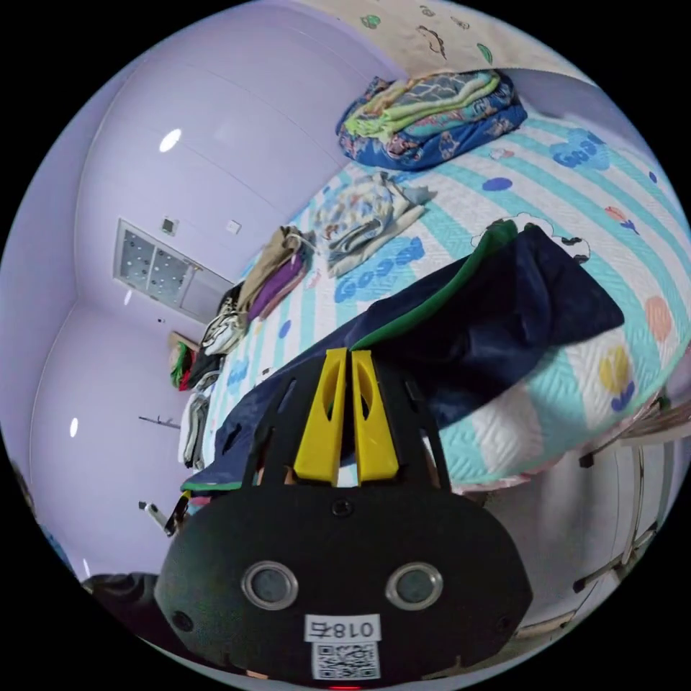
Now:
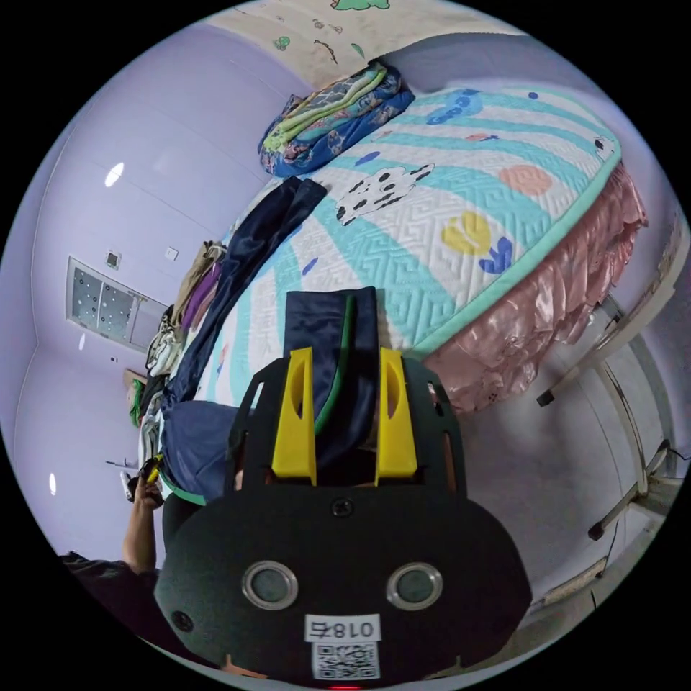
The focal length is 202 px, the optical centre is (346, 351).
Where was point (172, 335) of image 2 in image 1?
[235, 319]
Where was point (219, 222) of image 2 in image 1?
[288, 201]
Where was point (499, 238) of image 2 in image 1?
[630, 381]
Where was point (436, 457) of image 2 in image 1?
on the gripper
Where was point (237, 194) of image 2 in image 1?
[310, 175]
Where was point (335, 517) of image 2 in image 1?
on the gripper
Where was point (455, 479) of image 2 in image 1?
on the gripper
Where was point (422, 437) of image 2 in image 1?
on the gripper
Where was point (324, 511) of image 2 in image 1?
on the gripper
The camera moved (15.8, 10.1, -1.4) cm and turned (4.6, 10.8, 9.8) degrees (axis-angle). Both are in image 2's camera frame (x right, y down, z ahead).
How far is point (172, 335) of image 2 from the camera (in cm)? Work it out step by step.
Match in image 1: (235, 319)
Lens distortion: too large to triangulate
Depth: about 76.0 cm
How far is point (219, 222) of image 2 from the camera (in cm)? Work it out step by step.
Match in image 1: (288, 201)
Lens distortion: too large to triangulate
Depth: about 122.4 cm
